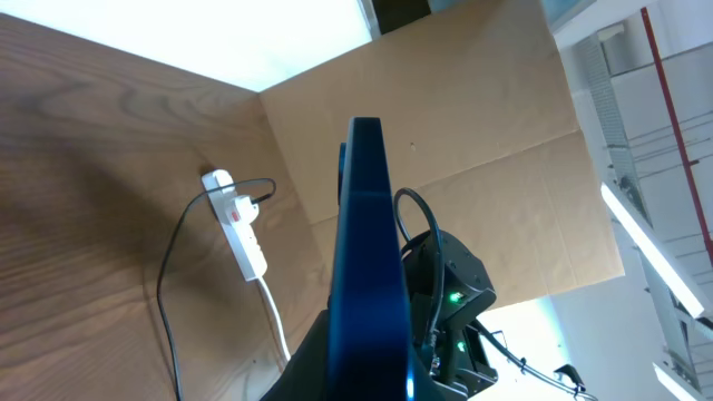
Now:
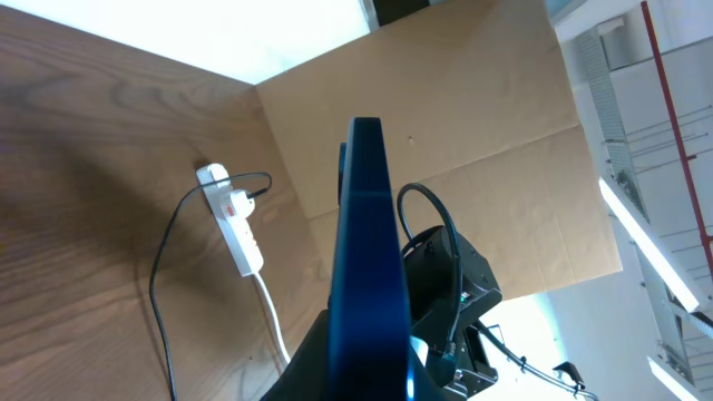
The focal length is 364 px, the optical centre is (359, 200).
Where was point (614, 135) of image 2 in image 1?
[616, 140]
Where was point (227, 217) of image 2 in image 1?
[232, 222]
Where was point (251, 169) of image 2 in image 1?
[255, 176]
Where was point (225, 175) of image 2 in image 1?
[230, 181]
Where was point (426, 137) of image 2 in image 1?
[427, 143]
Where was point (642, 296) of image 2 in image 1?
[646, 302]
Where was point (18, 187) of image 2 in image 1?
[32, 193]
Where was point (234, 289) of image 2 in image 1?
[238, 293]
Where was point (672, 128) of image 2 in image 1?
[674, 133]
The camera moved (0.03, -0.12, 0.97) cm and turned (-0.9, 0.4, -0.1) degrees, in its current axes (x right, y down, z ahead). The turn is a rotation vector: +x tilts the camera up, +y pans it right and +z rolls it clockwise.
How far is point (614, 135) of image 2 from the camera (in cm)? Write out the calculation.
Match in image 1: (616, 140)
Lens distortion: small
With the camera's turn undone = (616, 140) rotated by (0.9, -0.4, 0.1) degrees = (613, 135)
Disparity in x = 613 - 614 = -1 px, too small to triangulate
Depth by eye ≈ 288.7 cm
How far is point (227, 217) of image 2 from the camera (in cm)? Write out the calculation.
Match in image 1: (232, 222)
Lens distortion: small
With the camera's turn undone = (232, 222) rotated by (0.9, -0.4, 0.1) degrees = (229, 216)
Disparity in x = 229 - 227 = 2 px, too small to triangulate
Depth by eye ≈ 61.4 cm
